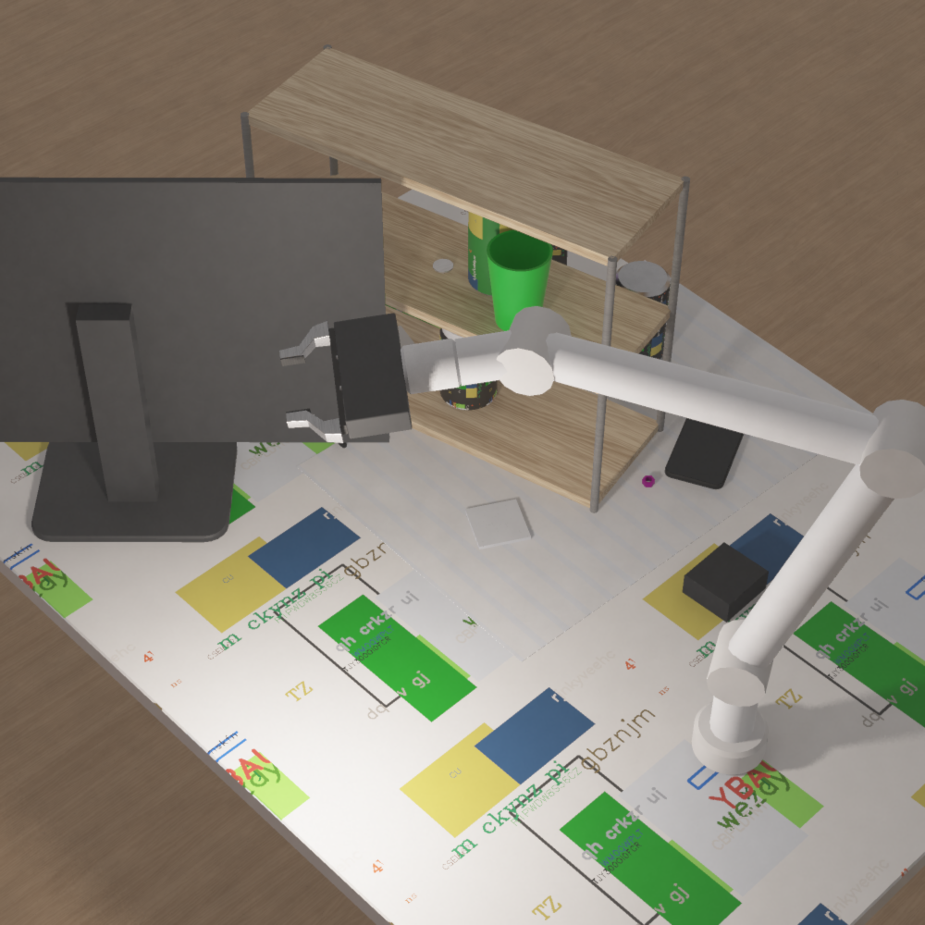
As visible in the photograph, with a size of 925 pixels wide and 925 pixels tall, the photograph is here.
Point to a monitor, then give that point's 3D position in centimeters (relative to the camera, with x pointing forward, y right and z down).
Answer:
[171, 336], at (206.1, -30.7, -13.3)

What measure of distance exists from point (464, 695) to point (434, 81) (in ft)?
7.129

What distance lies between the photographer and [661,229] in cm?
361.1

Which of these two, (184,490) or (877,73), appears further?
(877,73)

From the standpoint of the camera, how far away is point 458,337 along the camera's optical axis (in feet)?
7.294

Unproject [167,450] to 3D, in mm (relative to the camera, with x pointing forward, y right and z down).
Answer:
(2259, -341, -13)

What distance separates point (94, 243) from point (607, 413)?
65.5cm

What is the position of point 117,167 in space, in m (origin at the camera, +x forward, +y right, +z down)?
(3.739, -0.661, -0.564)

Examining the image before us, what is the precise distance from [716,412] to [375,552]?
0.582 metres

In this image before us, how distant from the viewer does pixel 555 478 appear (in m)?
2.227

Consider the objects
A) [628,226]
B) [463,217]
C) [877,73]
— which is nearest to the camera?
[628,226]

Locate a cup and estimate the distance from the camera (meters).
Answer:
[517,274], 2.063 meters

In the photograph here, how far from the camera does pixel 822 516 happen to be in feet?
5.602

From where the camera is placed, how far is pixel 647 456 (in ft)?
7.444

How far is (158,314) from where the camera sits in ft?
6.691

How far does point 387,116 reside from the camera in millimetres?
2121

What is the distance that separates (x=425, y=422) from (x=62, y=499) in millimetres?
426

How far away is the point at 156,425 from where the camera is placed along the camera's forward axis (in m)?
2.155

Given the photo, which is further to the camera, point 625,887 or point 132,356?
point 132,356
